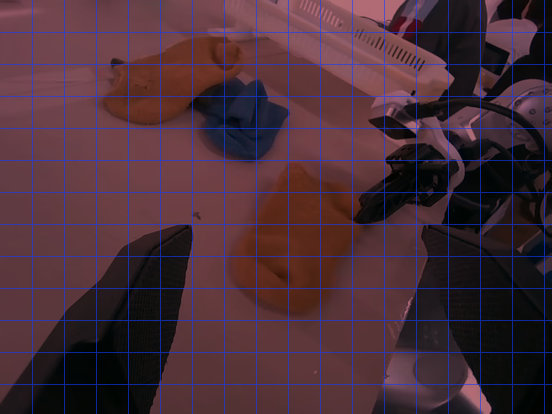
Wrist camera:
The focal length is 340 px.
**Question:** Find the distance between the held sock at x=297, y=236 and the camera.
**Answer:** 27.4 cm.

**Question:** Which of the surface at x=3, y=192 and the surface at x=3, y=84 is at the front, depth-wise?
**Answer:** The surface at x=3, y=192.

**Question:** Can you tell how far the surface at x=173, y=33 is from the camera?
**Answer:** 53.4 cm.

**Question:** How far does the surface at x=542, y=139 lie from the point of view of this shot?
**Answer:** 31.4 cm.

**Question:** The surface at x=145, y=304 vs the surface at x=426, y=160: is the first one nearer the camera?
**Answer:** Yes.

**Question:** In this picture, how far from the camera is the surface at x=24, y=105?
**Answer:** 29.3 cm.

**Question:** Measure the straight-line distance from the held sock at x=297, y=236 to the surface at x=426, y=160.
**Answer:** 14.9 cm.

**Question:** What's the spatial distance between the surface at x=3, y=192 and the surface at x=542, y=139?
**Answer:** 44.4 cm.

